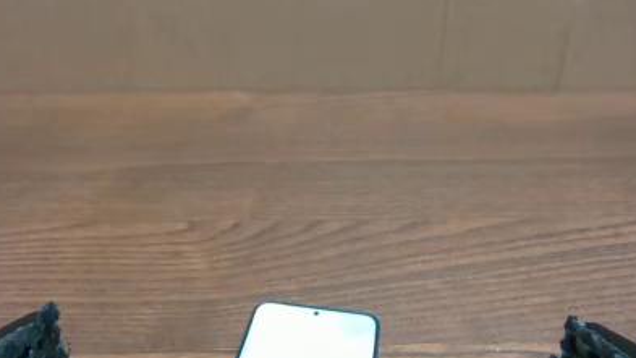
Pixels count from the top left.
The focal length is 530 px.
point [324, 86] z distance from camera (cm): 62.2
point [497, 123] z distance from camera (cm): 54.5
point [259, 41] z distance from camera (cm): 59.2
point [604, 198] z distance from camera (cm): 43.2
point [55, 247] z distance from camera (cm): 38.3
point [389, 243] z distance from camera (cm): 38.5
